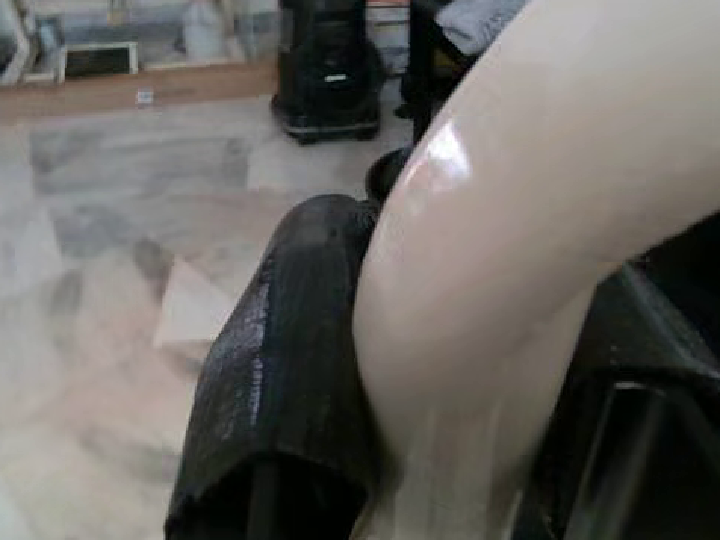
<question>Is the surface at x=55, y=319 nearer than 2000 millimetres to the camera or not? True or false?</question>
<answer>True</answer>
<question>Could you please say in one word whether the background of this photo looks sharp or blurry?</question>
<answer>Blurry</answer>
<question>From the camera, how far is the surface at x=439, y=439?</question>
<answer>64 millimetres</answer>
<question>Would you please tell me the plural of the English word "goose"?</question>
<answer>It's "geese".</answer>
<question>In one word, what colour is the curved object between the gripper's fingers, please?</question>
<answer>Cream</answer>
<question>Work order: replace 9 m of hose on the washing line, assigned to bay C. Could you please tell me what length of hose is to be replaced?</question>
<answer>9 m</answer>
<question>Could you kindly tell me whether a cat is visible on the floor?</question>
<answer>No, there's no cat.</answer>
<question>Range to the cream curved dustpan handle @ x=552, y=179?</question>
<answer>66 millimetres</answer>
